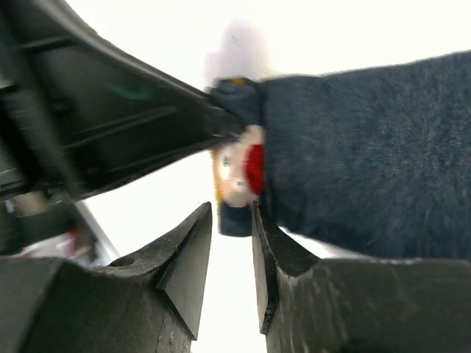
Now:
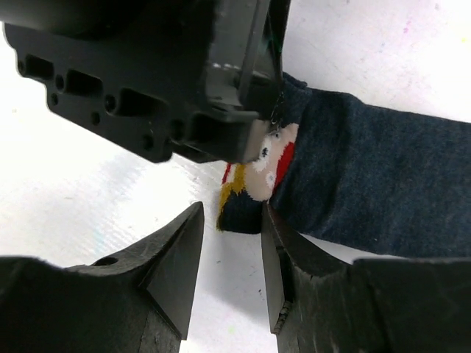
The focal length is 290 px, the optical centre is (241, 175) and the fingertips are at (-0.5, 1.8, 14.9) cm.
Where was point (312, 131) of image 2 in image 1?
[271, 127]
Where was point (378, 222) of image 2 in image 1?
[368, 221]
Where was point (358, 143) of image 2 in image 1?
[310, 132]
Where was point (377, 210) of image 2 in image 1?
[364, 206]
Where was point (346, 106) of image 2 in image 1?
[291, 91]
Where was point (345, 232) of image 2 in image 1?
[332, 232]
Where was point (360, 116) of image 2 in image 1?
[312, 97]
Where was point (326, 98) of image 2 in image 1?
[274, 87]
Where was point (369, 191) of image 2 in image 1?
[344, 185]
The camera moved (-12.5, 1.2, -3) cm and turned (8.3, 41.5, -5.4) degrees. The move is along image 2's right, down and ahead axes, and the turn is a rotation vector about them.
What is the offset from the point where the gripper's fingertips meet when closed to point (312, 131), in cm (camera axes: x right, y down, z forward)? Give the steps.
In image 1: (271, 127)
Lens distortion: small
Corrected for the turn = (271, 127) rotated by (-8.3, -41.5, 5.4) degrees = (38, 158)
Shift in x = 38 − 312 = -274 px
Pixels from centre = 38 − 241 = -203 px
Depth = (focal length × move right − pixels from centre × move ahead) ÷ shift = (290 × (-12.5) − (-203) × (-3)) ÷ (-274) = (-3625 − 609) ÷ (-274) = -4234 ÷ (-274) = 15.5 cm
Right of the camera = (x − centre x) × depth ÷ focal length = (312 − 241) × 15.5 ÷ 290 = 3.8 cm
Down from the camera = (y − centre y) × depth ÷ focal length = (131 − 175) × 15.5 ÷ 290 = -2.4 cm
From the fingertips = (right, down, depth) − fingertips = (3.8, -2.4, 15.5) − (-0.5, 1.8, 14.9) = (4.3, -4.2, 0.6) cm
Is that point where the fingertips would close? no
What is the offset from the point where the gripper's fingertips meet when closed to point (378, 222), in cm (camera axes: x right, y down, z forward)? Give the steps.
In image 1: (368, 221)
Lens distortion: small
Corrected for the turn = (368, 221) rotated by (-8.3, -41.5, 5.4) degrees = (141, 266)
Shift in x = 141 − 378 = -237 px
Pixels from centre = 141 − 241 = -100 px
Depth = (focal length × move right − pixels from centre × move ahead) ÷ shift = (290 × (-12.5) − (-100) × (-3)) ÷ (-237) = (-3625 − 300) ÷ (-237) = -3925 ÷ (-237) = 16.6 cm
Right of the camera = (x − centre x) × depth ÷ focal length = (378 − 241) × 16.6 ÷ 290 = 7.8 cm
Down from the camera = (y − centre y) × depth ÷ focal length = (222 − 175) × 16.6 ÷ 290 = 2.7 cm
From the fingertips = (right, down, depth) − fingertips = (7.8, 2.7, 16.6) − (-0.5, 1.8, 14.9) = (8.3, 0.9, 1.7) cm
Is that point where the fingertips would close? no
